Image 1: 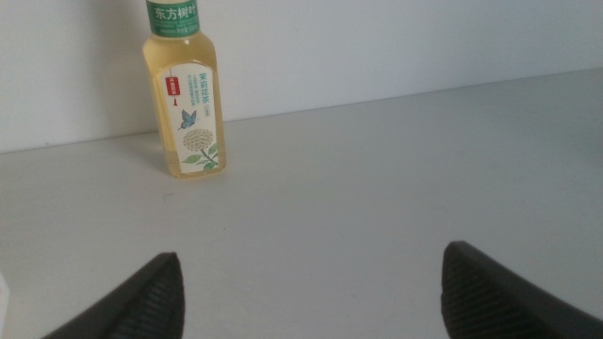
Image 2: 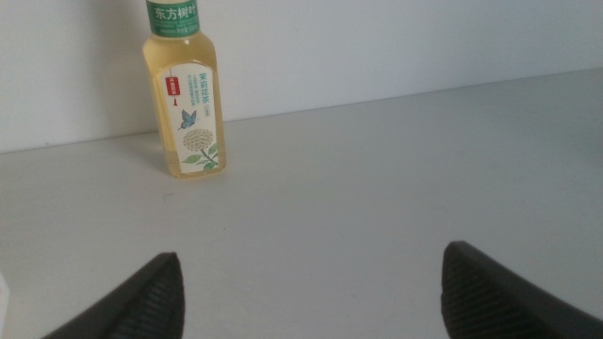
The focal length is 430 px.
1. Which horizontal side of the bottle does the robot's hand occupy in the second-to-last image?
right
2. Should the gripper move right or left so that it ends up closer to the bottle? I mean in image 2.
left
